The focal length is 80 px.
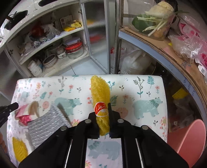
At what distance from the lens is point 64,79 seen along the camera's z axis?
0.563 ft

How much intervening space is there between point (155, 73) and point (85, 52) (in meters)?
0.776

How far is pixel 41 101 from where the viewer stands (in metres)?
0.153

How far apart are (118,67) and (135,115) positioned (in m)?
0.439

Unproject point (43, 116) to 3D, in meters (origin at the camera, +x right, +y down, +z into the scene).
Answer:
(-0.129, 0.068, 0.125)

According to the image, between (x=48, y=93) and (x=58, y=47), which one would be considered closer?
(x=48, y=93)

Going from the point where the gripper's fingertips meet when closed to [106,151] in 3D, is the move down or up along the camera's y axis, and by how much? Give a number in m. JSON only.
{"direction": "down", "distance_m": 0.076}

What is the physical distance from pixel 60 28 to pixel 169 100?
1.388 metres

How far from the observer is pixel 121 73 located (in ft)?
1.572

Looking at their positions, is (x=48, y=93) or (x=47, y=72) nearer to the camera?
(x=48, y=93)

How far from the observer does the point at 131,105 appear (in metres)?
0.141

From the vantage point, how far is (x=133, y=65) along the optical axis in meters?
0.376

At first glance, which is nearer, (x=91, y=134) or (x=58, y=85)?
(x=91, y=134)

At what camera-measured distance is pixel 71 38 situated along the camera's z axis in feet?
2.579

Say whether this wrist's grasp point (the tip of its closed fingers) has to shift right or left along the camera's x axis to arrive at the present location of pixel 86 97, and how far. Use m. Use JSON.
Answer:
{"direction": "left", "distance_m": 0.036}

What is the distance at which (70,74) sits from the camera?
0.846 metres

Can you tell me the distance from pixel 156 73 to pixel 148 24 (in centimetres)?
39.3

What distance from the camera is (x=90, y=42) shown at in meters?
0.719

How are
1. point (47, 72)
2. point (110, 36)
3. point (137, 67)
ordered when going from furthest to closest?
1. point (47, 72)
2. point (110, 36)
3. point (137, 67)

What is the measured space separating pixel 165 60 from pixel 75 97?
290 millimetres

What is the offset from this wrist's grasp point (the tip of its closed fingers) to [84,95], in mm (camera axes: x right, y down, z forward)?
(-41, -15, 27)

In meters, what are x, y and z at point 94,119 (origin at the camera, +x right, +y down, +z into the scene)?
(-0.011, 0.038, 0.081)

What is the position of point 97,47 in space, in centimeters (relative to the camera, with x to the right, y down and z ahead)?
(-5.7, -32.7, 64.1)

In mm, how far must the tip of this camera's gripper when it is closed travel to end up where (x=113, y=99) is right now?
29

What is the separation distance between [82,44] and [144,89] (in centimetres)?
91.9

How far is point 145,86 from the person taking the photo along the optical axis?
6.03 inches

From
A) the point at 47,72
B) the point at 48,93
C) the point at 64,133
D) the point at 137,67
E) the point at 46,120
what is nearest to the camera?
the point at 64,133
